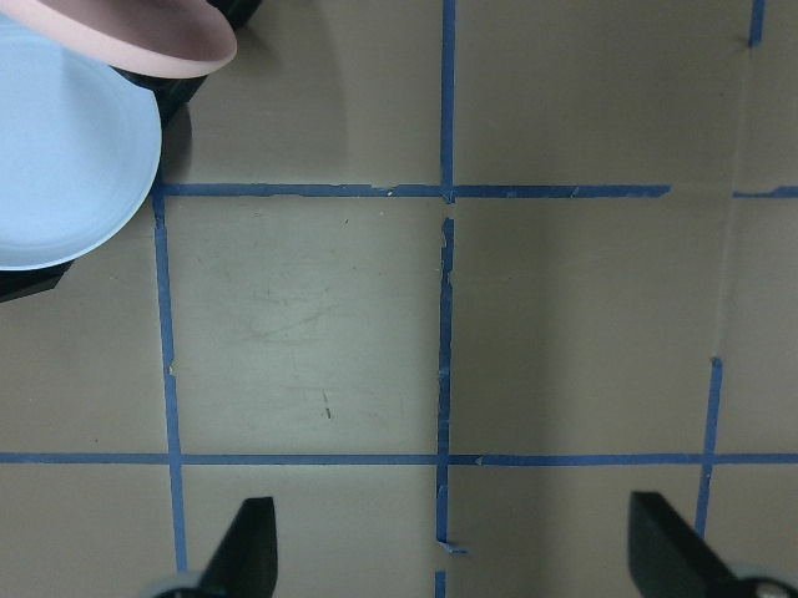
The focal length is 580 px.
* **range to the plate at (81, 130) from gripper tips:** 17 in
